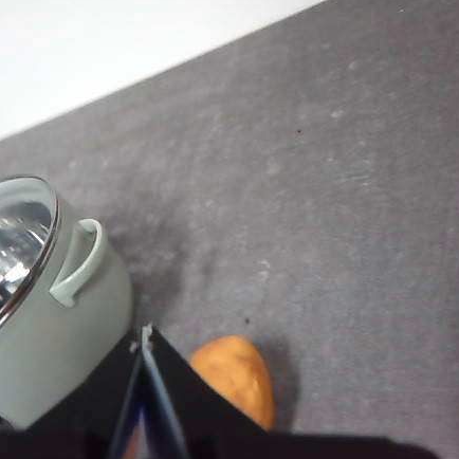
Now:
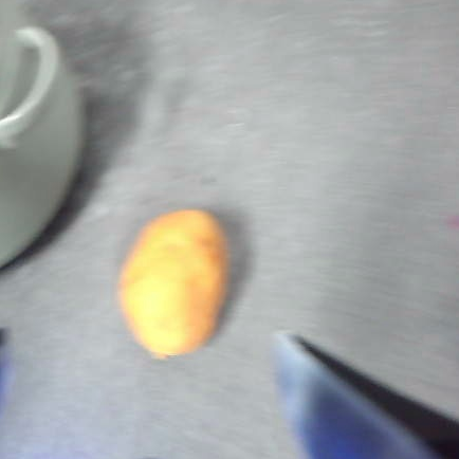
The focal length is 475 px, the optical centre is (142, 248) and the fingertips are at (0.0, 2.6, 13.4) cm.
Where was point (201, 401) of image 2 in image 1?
out of view
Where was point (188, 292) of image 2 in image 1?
[235, 403]
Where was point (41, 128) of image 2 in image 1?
[97, 290]
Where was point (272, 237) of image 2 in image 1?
[310, 357]
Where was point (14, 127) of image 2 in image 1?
[73, 285]
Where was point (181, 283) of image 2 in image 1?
[227, 396]
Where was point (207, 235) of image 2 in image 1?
[243, 353]
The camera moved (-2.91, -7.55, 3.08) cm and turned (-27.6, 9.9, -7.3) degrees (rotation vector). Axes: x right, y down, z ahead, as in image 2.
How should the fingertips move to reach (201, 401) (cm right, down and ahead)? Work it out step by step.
Match in image 1: out of view, so can't triangulate
Depth by eye ≈ 31.1 cm
Right of the camera = (x - centre x) · depth / focal length = (201 - 142) · 31.1 / 475 = 3.9 cm
Down from the camera = (y - centre y) · depth / focal length = (401 - 248) · 31.1 / 475 = 10.0 cm
From the fingertips = (right, down, depth) - fingertips = (3.9, 10.0, 31.1) - (0.0, 2.6, 13.4) = (3.9, 7.4, 17.7) cm
Between the fingers? no
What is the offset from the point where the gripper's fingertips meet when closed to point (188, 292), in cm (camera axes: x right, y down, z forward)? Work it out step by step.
Match in image 1: (235, 403)
Lens distortion: small
Without the rotation = (235, 403) rotated by (27.6, -9.9, 7.3) degrees = (144, 173)
Parallax in y = 173 - 292 = -119 px
Pixels from centre = 173 - 248 = -75 px
Depth = (focal length · move down - pixels from centre · move ahead) / parallax = (475 · (-7.55) - (-75) · 3.08) / (-119) = (-3586.25 - (-231)) / (-119) = -3355.25 / (-119) = 28.2 cm
Right of the camera = (x - centre x) · depth / focal length = (188 - 142) · 28.2 / 475 = 2.7 cm
Down from the camera = (y - centre y) · depth / focal length = (292 - 248) · 28.2 / 475 = 2.6 cm
From the fingertips = (right, down, depth) - fingertips = (2.7, 2.6, 28.2) - (0.0, 2.6, 13.4) = (2.7, 0.0, 14.8) cm
Between the fingers? no
